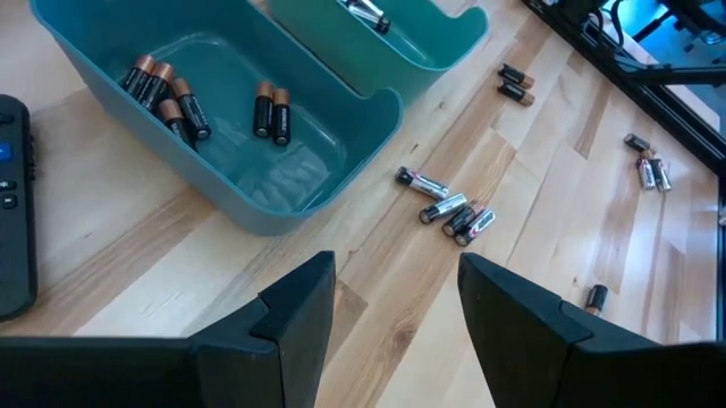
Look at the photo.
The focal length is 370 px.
Should the camera swing left or right to bring the blue button at (6, 151) toward the centre of the view?
[1] right [2] left
2
If the blue button at (6, 151) and the silvery-grey battery at (447, 205) were lined up directly in front of the lens without changing how far each is from it, which would be at least partly hidden, the blue button at (6, 151) or the silvery-grey battery at (447, 205)?
[1] the blue button [2] the silvery-grey battery
2
If I stand where the camera is, which way do I move my hand to go from the silvery-grey battery at (447, 205) to the blue button at (6, 151), right or left?
[1] left [2] right
1
Which of the blue button at (6, 151) or the silvery-grey battery at (447, 205) could a straight wire from the camera reach only using the longer length?
[1] the blue button [2] the silvery-grey battery
2
